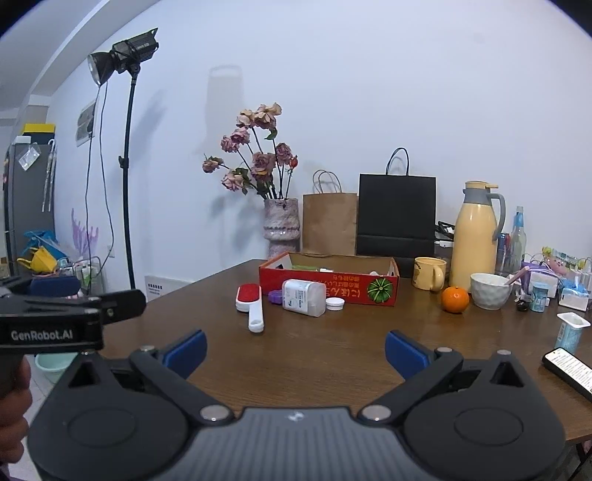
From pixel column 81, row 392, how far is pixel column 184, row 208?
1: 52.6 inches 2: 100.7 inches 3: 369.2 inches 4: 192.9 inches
1
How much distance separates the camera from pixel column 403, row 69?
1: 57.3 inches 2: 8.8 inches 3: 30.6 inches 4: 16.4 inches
3
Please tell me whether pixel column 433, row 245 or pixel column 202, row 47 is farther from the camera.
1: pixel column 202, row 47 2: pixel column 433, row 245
1
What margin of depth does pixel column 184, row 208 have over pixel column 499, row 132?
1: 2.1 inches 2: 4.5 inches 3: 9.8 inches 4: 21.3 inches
4
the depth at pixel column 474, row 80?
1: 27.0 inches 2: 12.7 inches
1
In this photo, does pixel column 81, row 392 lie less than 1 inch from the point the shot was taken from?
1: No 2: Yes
1
